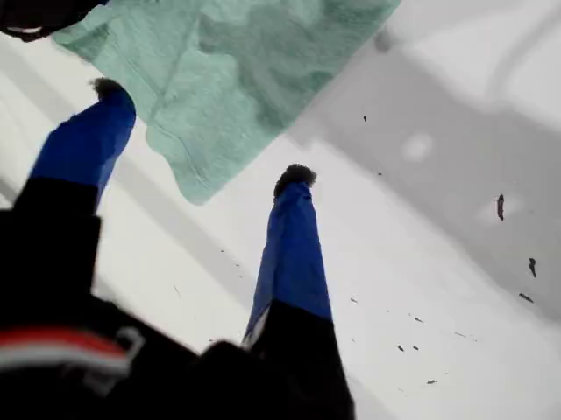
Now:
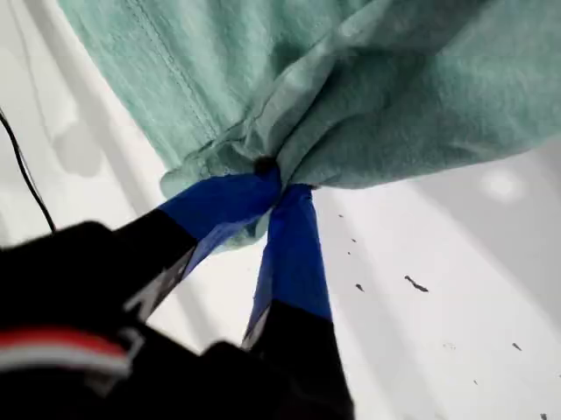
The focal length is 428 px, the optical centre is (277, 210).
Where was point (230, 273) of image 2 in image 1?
[176, 313]
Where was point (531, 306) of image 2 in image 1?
[325, 240]
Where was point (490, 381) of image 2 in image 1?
[350, 314]
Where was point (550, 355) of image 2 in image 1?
[360, 272]
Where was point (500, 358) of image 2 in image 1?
[342, 290]
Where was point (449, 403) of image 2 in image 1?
[345, 348]
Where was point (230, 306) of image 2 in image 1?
[192, 343]
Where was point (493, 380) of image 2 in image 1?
[351, 311]
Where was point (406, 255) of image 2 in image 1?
[249, 239]
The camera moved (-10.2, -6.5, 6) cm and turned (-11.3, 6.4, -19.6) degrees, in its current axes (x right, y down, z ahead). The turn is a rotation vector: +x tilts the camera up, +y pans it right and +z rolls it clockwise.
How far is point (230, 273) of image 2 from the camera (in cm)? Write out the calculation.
In image 1: (176, 313)
Lens distortion: small
With the camera's turn undone = (176, 313) rotated by (11.3, -6.4, 19.6) degrees = (112, 182)
Disparity in x = 112 - 230 = -118 px
Pixels from centre = 112 - 277 = -165 px
Depth = (focal length · move right - pixels from centre · move ahead) / disparity = (428 · (-10.2) - (-165) · 6) / (-118) = (-4365.6 - (-990)) / (-118) = -3375.6 / (-118) = 28.6 cm
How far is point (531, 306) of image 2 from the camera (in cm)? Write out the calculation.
In image 1: (325, 240)
Lens distortion: small
With the camera's turn undone = (325, 240) rotated by (11.3, -6.4, 19.6) degrees = (279, 163)
Disparity in x = 279 - 531 = -252 px
Pixels from centre = 279 - 277 = 2 px
Depth = (focal length · move right - pixels from centre · move ahead) / disparity = (428 · (-10.2) - 2 · 6) / (-252) = (-4365.6 - 12) / (-252) = -4377.6 / (-252) = 17.4 cm
